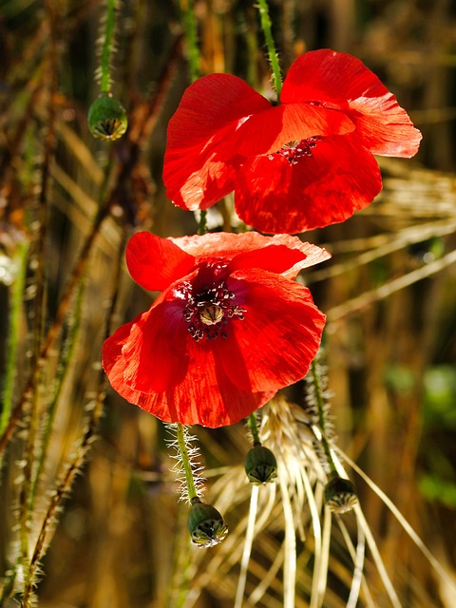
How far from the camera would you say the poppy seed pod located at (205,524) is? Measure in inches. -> 12.6 in from the camera.
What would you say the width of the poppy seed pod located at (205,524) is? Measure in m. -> Just about 0.010 m.
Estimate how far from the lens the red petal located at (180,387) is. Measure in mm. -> Roughly 343 mm.
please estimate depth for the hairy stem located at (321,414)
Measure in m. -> About 0.349 m.
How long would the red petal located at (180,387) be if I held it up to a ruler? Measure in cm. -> Around 4.7 cm long.
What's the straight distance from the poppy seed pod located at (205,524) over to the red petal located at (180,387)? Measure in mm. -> About 43 mm.
